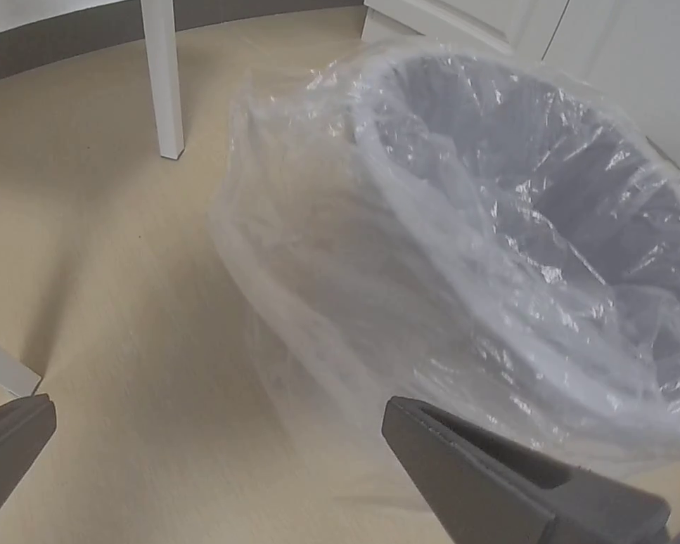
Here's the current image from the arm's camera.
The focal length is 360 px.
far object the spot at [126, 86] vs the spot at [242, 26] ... the spot at [242, 26]
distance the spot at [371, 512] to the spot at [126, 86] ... 67.4 centimetres
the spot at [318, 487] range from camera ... 28.0 centimetres
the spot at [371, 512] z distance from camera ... 28.2 centimetres
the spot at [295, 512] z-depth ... 26.5 centimetres
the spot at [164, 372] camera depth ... 28.8 centimetres
